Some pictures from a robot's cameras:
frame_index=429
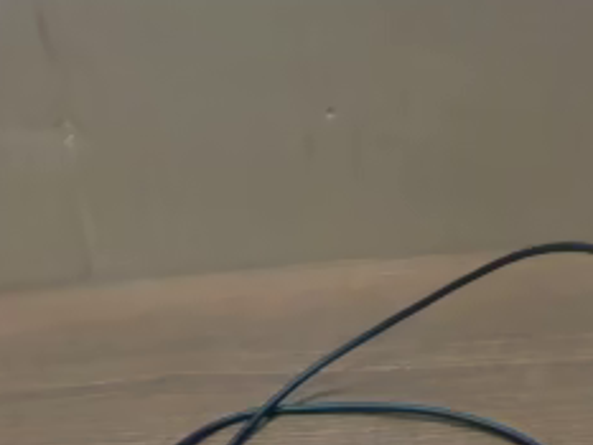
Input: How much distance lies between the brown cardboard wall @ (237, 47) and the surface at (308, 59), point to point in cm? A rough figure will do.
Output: around 5 cm
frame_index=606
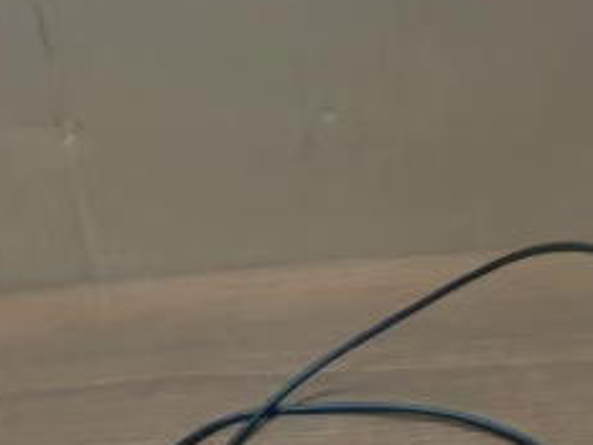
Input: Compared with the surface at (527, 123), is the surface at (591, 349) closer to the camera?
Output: yep
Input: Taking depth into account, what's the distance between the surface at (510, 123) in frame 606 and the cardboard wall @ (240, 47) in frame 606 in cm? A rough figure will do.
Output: around 20 cm
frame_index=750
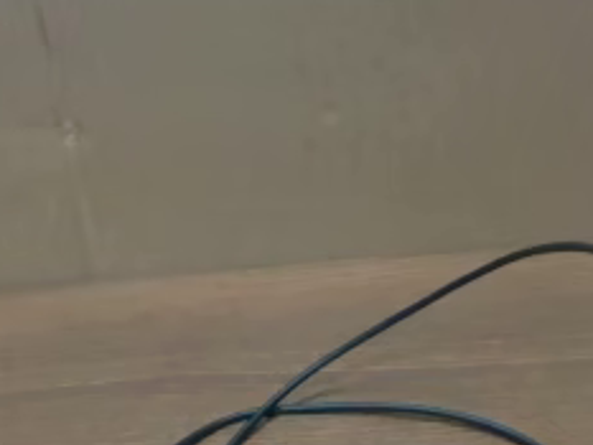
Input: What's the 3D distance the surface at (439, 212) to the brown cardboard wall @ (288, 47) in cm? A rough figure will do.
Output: around 17 cm
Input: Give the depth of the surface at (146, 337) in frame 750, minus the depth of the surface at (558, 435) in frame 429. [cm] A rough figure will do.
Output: 14 cm
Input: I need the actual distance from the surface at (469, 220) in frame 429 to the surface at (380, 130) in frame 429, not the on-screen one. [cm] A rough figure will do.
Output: around 10 cm
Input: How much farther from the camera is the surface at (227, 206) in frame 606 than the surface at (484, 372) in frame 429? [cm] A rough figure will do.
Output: 16 cm
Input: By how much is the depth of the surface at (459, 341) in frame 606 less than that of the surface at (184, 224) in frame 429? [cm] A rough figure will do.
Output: 13 cm
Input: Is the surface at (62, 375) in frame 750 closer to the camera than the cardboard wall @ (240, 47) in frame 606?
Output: yep
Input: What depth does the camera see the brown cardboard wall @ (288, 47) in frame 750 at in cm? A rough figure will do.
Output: around 59 cm
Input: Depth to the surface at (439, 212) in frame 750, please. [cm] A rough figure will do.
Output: around 63 cm
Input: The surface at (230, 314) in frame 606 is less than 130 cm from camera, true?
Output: yep
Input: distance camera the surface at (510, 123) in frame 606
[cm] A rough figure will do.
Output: around 61 cm
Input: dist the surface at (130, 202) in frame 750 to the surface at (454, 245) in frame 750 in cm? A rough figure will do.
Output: around 25 cm
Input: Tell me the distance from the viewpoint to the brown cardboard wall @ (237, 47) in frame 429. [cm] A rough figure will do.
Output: around 59 cm
